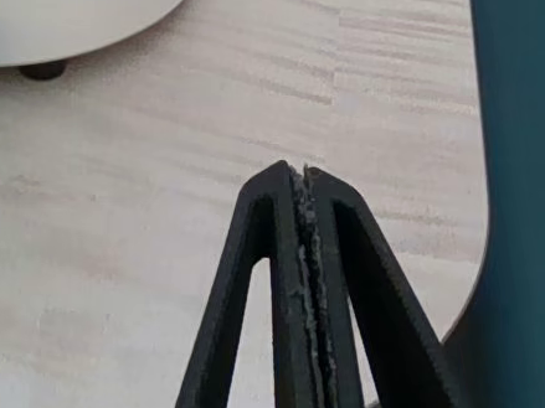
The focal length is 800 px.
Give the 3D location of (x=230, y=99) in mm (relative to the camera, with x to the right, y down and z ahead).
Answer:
(-20, -47, 362)

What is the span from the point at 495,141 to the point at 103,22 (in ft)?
1.859

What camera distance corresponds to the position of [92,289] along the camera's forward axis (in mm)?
282

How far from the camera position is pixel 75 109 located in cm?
34.2

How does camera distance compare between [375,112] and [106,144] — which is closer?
[106,144]

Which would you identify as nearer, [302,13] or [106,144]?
[106,144]

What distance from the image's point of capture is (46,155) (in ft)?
1.053

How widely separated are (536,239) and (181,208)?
20.10 inches

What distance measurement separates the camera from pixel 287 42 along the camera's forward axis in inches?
15.66

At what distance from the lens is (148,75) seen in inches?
14.36

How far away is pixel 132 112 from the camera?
13.64 inches

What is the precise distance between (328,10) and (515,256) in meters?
0.386

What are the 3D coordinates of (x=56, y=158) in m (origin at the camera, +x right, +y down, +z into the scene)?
(-0.088, -0.018, 0.321)

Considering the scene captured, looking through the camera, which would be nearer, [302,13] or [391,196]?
[391,196]

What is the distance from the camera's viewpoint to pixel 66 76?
0.355 m

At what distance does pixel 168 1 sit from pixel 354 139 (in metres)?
0.104

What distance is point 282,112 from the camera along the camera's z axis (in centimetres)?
36.3

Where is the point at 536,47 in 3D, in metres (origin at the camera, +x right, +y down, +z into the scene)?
(0.303, -0.179, 0.946)

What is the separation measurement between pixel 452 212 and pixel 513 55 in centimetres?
64.3

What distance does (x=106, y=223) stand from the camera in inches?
11.95

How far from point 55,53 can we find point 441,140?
0.174 m
